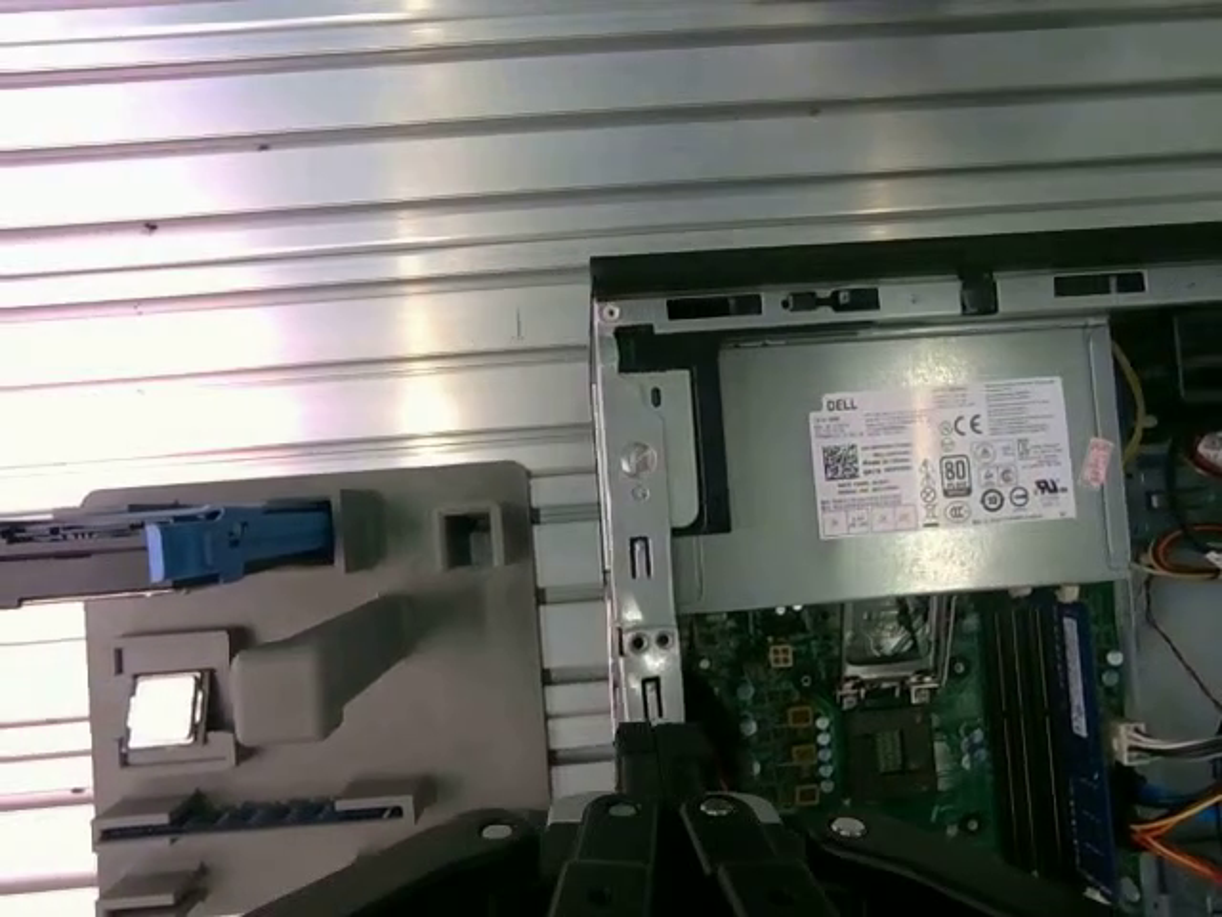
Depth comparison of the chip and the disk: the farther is the chip.
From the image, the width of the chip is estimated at 3.6 centimeters.
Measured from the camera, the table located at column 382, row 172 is 38.4 centimeters away.
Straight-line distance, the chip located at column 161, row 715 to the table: 28.5 centimeters.
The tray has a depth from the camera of 36.2 centimeters.
